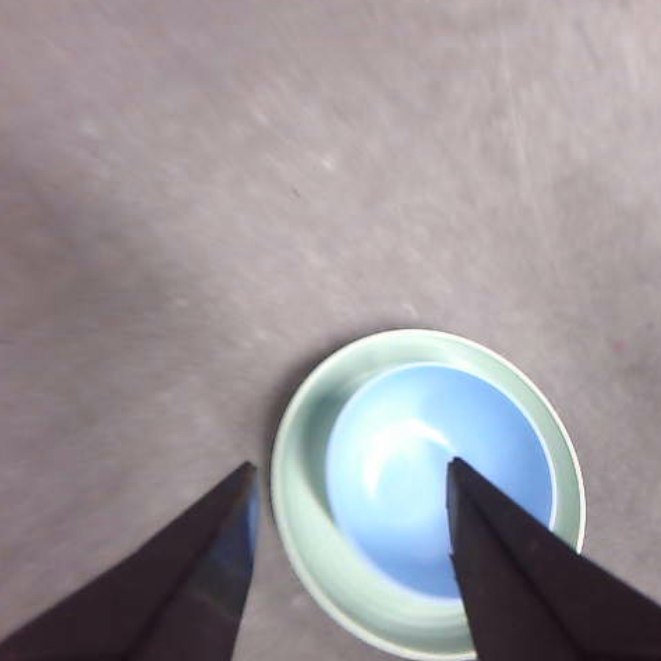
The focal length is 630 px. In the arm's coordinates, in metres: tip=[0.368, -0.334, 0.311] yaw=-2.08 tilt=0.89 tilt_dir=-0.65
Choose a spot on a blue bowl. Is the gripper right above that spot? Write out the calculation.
Blue bowl: at (420, 416)
Spot straight below the gripper: (272, 621)
Offset right in the picture: about 0.091 m
Offset up in the picture: about 0.125 m
Picture right, in the arm's axes = (cos(yaw), sin(yaw)) = (cos(-2.08), sin(-2.08)) = (-0.487, -0.873)
Picture up, in the arm's axes = (-sin(yaw), cos(yaw)) = (0.873, -0.487)
Move = offset right * picture right + offset up * picture up = 0.091 * (-0.487, -0.873) + 0.125 * (0.873, -0.487) = (0.065, -0.140) m
Target = tip + move = (0.368, -0.334) + (0.065, -0.140) = (0.433, -0.474) m
Distance to move = sqrt(0.065^2 + (-0.140)^2) = 0.154 m
Lined up (within 0.02 m)? 0.154 >= 0.02, so no
